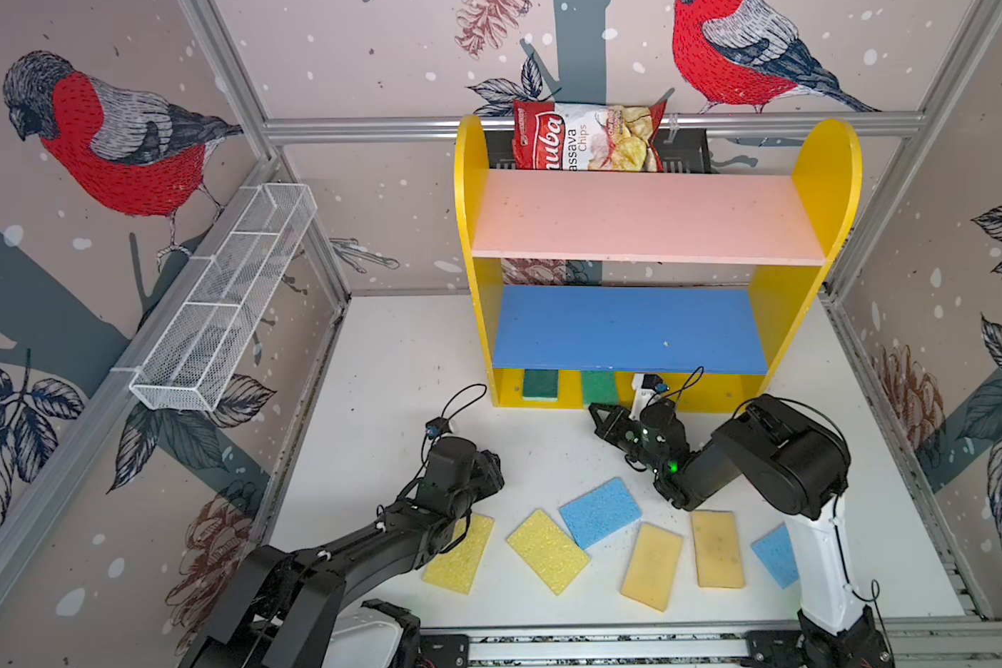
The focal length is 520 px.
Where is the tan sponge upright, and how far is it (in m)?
(716, 554), 0.837 m
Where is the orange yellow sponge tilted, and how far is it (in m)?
(649, 579), 0.816 m
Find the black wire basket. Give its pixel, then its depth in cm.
(678, 150), 92.8 cm
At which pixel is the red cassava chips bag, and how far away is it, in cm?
(550, 135), 87.4 cm
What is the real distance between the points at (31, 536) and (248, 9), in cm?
76.9
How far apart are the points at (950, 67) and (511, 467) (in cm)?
100.9
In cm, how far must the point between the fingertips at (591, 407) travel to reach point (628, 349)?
14.2
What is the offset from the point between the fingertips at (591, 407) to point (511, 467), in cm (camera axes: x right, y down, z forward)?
-15.0, 10.1, -5.8
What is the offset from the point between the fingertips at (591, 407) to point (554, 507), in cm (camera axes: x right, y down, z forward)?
-7.0, 15.8, -10.0
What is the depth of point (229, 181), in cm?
91.0
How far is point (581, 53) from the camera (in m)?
0.883
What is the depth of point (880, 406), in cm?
107.7
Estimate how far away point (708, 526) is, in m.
0.869
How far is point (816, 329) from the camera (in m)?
1.179
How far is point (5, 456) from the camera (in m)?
0.531
